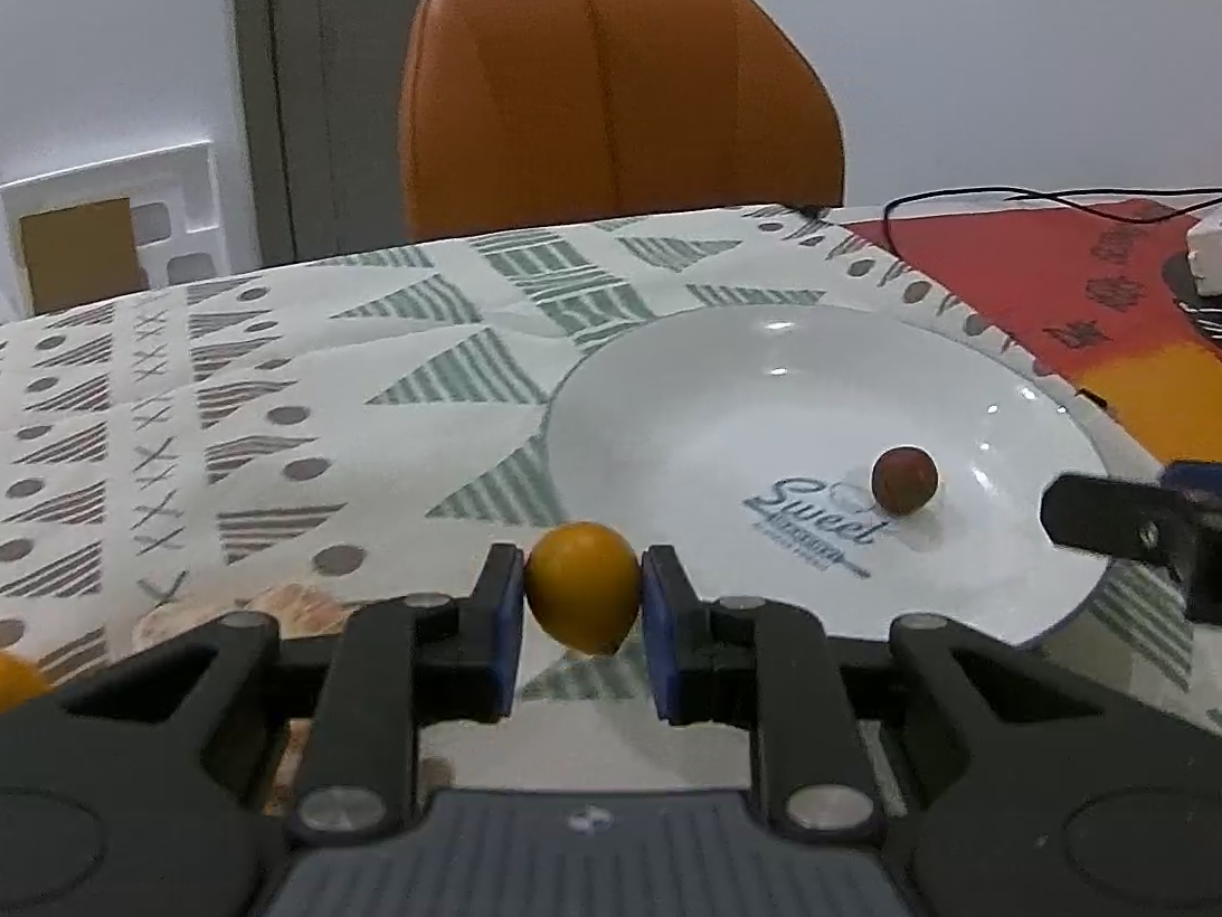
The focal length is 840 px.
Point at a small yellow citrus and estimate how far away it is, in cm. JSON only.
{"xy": [579, 567], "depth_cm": 14.3}
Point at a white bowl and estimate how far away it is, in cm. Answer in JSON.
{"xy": [728, 435], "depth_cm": 33.8}
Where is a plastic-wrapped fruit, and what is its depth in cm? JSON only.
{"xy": [902, 471], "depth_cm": 28.9}
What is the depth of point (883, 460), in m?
0.294
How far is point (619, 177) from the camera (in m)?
0.838
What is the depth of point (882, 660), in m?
0.094
